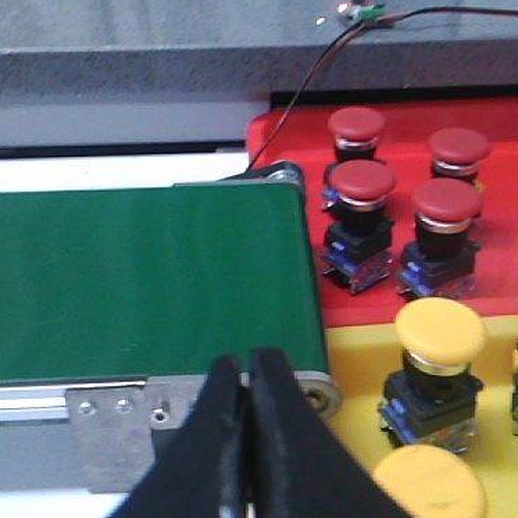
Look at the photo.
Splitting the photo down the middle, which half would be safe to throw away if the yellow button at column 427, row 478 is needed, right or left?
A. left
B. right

A.

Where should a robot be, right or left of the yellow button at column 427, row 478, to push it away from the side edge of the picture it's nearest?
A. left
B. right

B.

